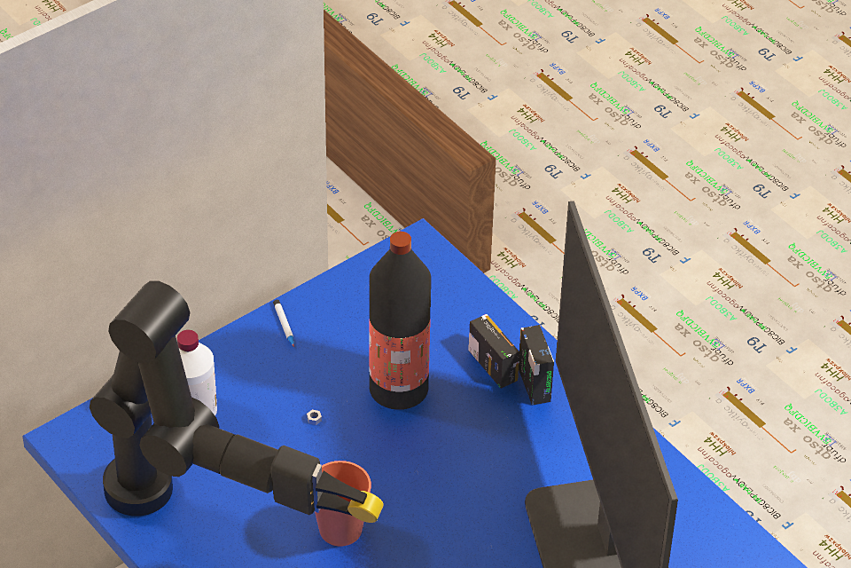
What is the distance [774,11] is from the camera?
5.487 metres

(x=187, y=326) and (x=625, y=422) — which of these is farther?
(x=187, y=326)

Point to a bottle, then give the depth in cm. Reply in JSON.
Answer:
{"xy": [399, 327], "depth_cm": 344.9}

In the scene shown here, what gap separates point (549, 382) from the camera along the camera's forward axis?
3.558 m

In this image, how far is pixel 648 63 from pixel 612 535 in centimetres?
224.4

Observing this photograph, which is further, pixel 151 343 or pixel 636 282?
pixel 636 282

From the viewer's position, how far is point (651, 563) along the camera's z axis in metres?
3.075

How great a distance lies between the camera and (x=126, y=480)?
11.181 ft

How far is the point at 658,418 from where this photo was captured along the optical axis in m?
4.649

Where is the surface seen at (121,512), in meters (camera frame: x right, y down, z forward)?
(-0.428, 0.321, 3.431)

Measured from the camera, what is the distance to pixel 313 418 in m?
3.550

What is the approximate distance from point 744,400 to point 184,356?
1553 mm

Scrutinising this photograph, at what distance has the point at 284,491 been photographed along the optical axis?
10.522 feet

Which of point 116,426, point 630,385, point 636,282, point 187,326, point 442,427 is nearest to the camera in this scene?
point 630,385

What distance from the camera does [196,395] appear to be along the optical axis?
3499 mm

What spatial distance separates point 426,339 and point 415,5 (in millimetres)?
2099

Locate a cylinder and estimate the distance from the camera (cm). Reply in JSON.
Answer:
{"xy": [366, 508], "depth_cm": 317.5}

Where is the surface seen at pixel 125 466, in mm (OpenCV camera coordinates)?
(-416, 253, 3385)

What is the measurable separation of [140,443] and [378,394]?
0.464 metres
